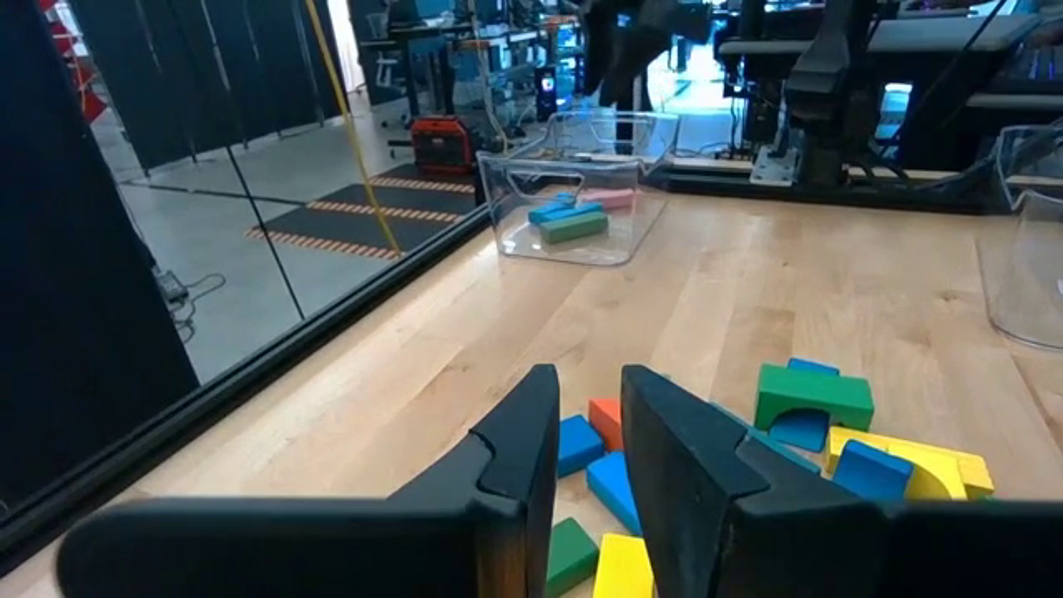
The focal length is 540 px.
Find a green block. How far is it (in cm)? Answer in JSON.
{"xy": [791, 389], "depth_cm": 31.1}
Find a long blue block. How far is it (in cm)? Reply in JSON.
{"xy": [582, 447], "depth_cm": 30.3}
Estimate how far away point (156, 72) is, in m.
4.02
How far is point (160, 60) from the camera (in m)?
4.03
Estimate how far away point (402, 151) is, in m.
4.28
